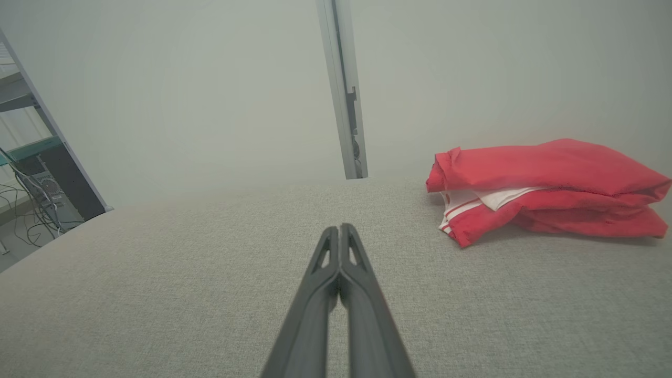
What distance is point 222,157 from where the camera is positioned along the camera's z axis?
2.665 ft

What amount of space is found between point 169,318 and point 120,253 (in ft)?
0.745

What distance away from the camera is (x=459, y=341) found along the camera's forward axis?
0.623ft

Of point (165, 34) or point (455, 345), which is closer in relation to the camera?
point (455, 345)

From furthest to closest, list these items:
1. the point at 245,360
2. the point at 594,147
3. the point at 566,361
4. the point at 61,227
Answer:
the point at 61,227 → the point at 594,147 → the point at 245,360 → the point at 566,361

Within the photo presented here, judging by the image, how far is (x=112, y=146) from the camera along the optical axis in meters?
0.848

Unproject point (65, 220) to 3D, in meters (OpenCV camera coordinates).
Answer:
(-1.326, 0.053, 1.225)

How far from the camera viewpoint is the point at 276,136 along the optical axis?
2.483 ft

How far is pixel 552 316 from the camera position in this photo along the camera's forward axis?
0.192 m

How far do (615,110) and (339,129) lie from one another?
26.78 inches

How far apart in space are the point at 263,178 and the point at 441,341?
0.730m

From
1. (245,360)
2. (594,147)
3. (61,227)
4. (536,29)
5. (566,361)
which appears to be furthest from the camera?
(61,227)

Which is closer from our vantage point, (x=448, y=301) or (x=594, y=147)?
(x=448, y=301)

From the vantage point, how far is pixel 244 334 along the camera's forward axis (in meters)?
0.225

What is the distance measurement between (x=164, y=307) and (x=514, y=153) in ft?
1.414

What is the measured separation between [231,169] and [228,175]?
0.025 m

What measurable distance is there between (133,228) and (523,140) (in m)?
0.906

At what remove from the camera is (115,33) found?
676 mm

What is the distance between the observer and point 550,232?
0.870ft

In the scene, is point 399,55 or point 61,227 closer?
point 399,55

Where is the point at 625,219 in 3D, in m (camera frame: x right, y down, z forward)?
(0.278, 0.009, 0.236)

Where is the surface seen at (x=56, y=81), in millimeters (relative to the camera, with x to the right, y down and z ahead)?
(-867, -400, 759)

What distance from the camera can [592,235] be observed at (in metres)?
0.251
